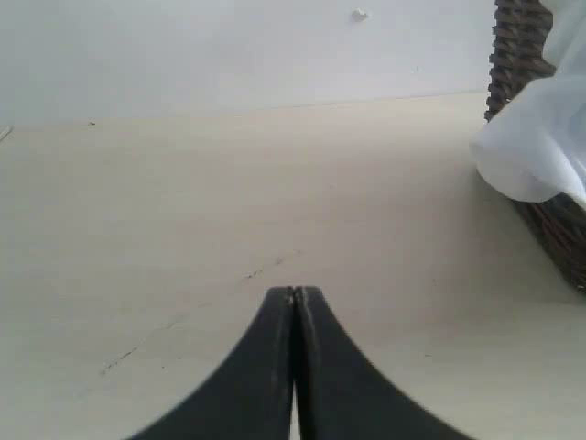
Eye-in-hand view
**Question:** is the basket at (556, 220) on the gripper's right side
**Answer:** yes

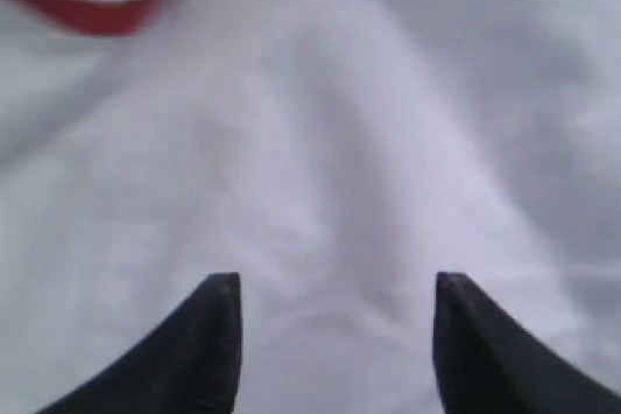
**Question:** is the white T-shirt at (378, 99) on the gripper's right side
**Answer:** yes

